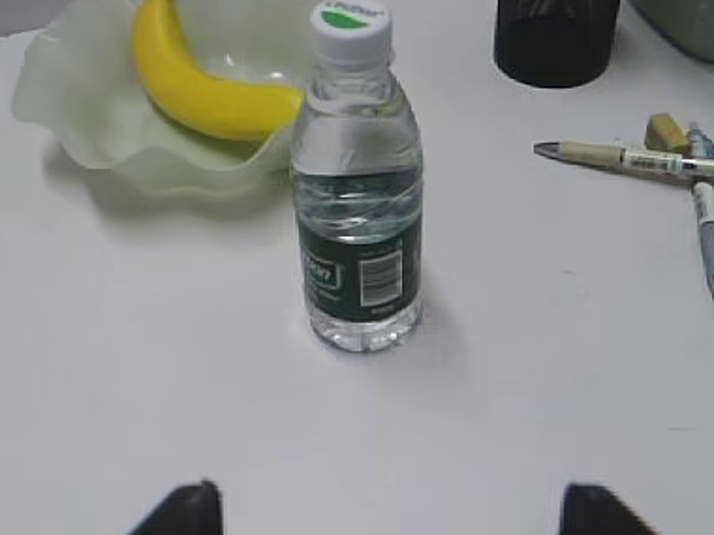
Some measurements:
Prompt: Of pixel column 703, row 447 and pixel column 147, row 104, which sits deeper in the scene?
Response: pixel column 147, row 104

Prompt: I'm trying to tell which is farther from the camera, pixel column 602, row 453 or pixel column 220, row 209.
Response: pixel column 220, row 209

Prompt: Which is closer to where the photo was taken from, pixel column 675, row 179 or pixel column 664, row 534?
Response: pixel column 664, row 534

